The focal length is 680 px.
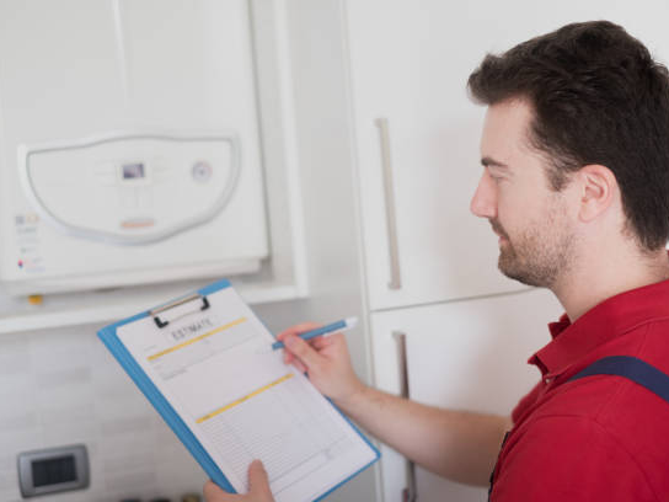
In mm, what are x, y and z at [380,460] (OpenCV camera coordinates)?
(86, 391, 1258)

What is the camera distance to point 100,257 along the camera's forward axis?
4.39ft

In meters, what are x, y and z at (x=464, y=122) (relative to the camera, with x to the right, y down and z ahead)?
(0.24, -0.24, 1.27)

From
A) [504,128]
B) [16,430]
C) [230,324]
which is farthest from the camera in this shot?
[16,430]

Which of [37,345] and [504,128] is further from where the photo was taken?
[37,345]

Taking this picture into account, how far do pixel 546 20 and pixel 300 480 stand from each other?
3.20 feet

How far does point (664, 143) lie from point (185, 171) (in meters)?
0.89

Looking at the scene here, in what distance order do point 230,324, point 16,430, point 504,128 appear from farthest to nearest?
point 16,430 → point 230,324 → point 504,128

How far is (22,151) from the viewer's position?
127cm

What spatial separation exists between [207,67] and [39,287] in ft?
1.81

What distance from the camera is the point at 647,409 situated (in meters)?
0.75

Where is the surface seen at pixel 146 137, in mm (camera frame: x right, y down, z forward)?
(-374, -227, 1354)

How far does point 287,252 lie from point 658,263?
2.57ft

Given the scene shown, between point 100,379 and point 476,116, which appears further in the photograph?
point 100,379

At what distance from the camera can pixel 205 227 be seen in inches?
55.5

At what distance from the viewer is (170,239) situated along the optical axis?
139cm

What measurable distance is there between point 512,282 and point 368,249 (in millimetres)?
321

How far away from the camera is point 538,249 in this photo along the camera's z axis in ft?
3.13

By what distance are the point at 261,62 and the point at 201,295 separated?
0.59 m

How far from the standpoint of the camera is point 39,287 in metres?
1.33

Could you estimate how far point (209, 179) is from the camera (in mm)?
1405

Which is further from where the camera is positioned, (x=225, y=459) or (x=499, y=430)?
(x=499, y=430)

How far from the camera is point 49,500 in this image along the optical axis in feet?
4.82
